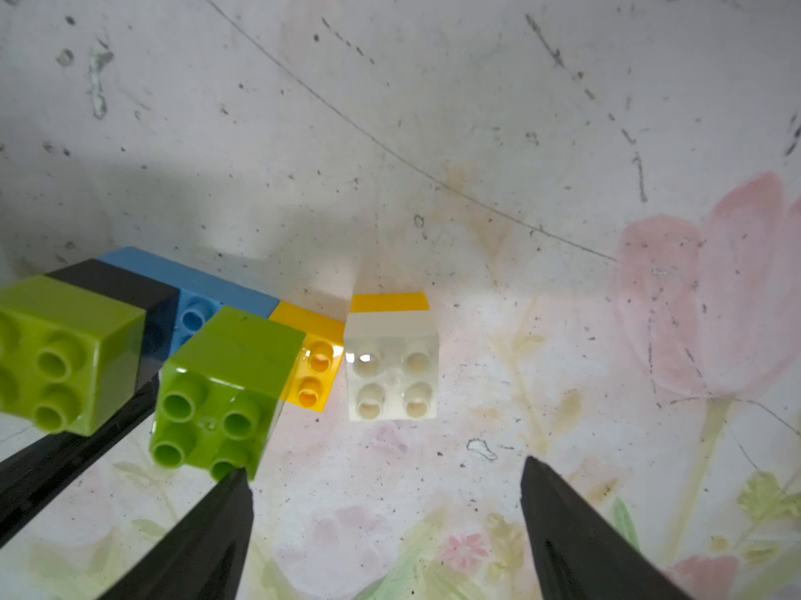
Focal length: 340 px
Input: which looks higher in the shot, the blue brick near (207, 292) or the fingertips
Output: the blue brick near (207, 292)
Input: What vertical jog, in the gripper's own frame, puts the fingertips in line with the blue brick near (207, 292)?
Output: up 3.3 cm
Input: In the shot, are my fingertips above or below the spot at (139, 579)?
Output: above
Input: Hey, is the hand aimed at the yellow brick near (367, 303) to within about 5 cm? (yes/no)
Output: yes
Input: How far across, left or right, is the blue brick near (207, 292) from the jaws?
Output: left 6.7 cm
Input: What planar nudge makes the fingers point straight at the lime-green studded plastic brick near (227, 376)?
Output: left 4.5 cm and up 2.7 cm
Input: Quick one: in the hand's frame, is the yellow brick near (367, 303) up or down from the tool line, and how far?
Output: up 2.4 cm
